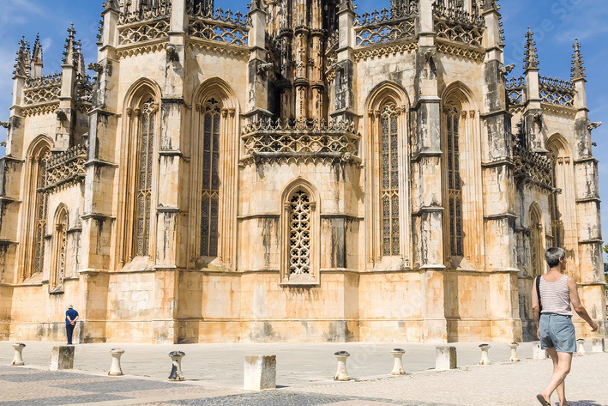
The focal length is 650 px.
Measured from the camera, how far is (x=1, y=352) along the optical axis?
23.7m

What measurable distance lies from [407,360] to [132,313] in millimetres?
14059

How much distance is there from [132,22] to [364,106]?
1144 cm

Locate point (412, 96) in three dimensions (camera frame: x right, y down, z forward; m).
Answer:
(4.90, -4.79, 29.08)

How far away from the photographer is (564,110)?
38.6m

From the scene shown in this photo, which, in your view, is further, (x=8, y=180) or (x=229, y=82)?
(x=8, y=180)

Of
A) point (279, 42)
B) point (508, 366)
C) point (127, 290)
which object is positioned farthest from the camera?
point (279, 42)

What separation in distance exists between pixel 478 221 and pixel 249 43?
1331 centimetres

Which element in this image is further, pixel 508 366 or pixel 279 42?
pixel 279 42

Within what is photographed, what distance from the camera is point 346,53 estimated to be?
29.9 meters

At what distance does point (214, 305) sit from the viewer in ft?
91.8

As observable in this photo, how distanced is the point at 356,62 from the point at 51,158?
1787 centimetres

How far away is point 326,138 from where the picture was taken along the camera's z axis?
28.5m

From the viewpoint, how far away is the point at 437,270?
86.7 ft

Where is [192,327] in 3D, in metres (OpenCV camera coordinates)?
(-4.65, 5.18, 27.38)

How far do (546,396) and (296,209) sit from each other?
68.3 feet

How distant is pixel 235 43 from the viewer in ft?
99.5

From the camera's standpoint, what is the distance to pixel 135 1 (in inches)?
1568

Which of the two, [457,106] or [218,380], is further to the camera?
[457,106]

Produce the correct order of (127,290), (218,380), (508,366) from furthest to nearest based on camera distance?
(127,290), (508,366), (218,380)

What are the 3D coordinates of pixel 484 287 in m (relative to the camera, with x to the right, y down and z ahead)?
(7.82, 3.64, 28.21)

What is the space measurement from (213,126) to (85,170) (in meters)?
6.41

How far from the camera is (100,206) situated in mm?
29010
